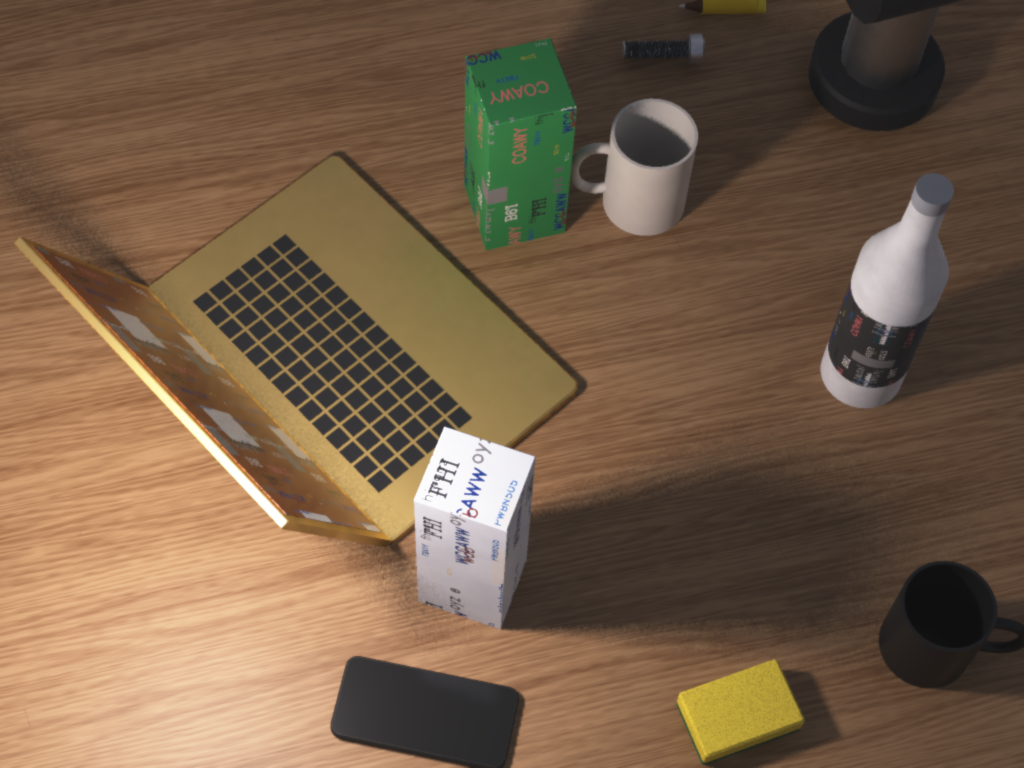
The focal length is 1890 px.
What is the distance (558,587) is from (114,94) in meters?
0.679

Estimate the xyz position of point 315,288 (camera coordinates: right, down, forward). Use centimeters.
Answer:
(-18.3, -8.9, 176.2)

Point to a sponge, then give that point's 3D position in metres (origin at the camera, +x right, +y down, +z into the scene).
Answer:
[739,711], at (0.189, 0.272, 1.566)

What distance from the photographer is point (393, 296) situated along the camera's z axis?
1761 mm

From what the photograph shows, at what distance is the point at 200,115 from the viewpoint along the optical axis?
1.867m

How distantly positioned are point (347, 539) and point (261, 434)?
124 millimetres

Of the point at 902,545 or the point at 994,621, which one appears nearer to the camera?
the point at 994,621

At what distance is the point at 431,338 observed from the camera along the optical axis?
5.711 feet

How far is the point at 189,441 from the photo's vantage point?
1.697 metres

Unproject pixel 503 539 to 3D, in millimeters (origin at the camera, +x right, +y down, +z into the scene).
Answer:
(-7, 120, 1452)

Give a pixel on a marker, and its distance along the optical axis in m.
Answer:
(727, 6), 1.933 m

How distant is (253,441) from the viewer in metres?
1.569

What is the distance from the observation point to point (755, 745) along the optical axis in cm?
157.3

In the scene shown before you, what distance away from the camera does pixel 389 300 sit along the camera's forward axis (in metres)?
1.759

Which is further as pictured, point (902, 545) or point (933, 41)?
point (933, 41)

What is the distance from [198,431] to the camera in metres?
1.480

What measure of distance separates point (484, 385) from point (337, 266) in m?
0.187

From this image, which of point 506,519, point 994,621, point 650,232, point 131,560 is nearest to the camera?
point 506,519

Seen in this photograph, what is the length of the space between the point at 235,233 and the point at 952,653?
2.499ft
